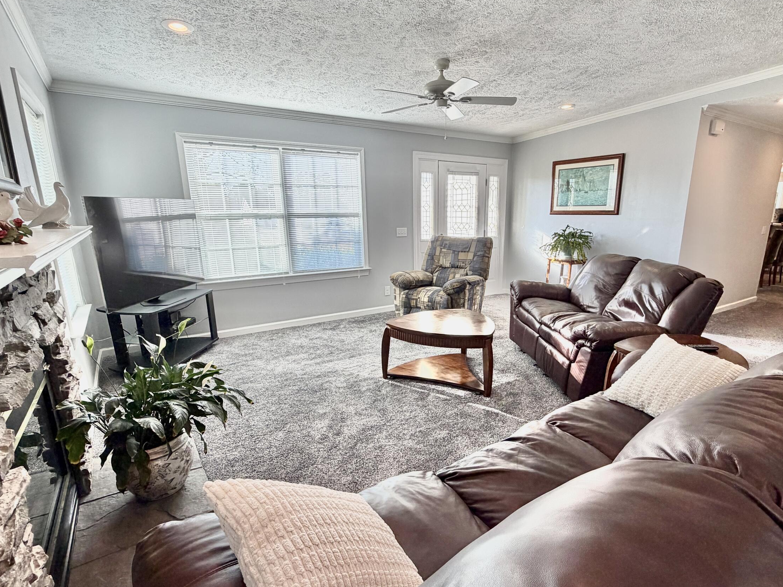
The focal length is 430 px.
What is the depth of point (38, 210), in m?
1.73
